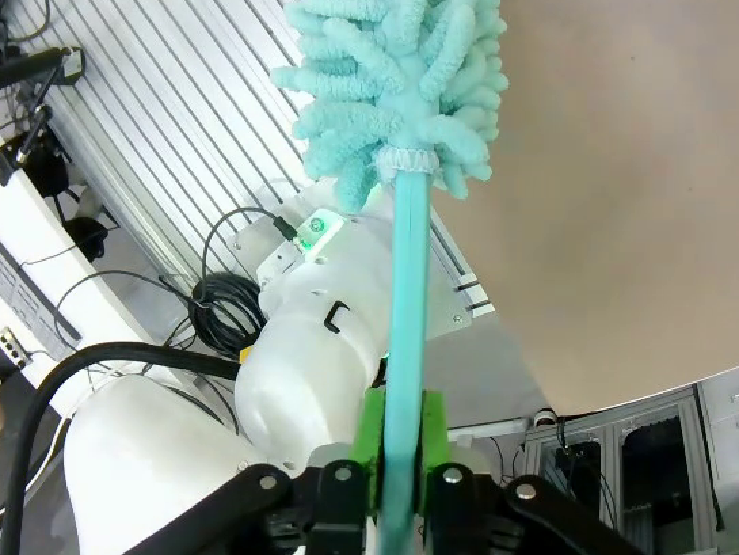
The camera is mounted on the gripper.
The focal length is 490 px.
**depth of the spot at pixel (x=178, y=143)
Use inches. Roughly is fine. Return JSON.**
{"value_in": 23}

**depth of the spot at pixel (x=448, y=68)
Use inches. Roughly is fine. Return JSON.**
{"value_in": 5}

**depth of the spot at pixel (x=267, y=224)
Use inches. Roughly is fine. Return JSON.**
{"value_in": 23}

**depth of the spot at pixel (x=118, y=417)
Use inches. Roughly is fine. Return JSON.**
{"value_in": 11}

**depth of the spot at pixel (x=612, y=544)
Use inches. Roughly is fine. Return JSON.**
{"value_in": 3}

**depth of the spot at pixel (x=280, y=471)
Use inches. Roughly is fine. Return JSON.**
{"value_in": 4}

